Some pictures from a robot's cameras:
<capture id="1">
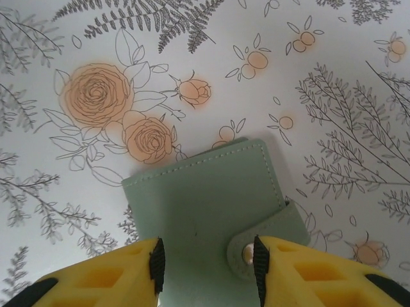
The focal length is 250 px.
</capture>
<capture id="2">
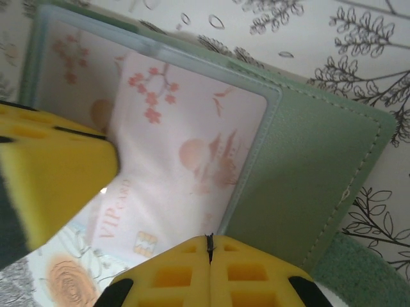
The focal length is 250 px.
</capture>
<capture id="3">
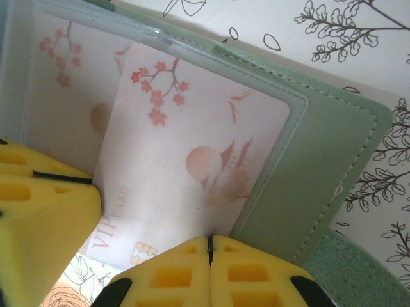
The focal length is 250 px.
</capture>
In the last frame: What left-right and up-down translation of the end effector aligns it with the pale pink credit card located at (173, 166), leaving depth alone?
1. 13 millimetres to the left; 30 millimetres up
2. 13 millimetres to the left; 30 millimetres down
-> 1.
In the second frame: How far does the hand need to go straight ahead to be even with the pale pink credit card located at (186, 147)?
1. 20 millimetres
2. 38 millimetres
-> 1.
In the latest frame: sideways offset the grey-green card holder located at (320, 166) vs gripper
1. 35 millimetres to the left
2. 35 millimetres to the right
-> 2.
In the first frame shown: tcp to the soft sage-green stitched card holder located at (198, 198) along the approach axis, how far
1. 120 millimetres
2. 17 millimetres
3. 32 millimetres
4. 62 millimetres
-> 3.
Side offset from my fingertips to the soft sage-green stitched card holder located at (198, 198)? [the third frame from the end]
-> 5 millimetres to the left
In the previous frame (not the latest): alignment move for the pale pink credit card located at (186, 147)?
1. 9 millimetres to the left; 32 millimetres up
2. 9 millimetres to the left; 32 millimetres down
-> 1.
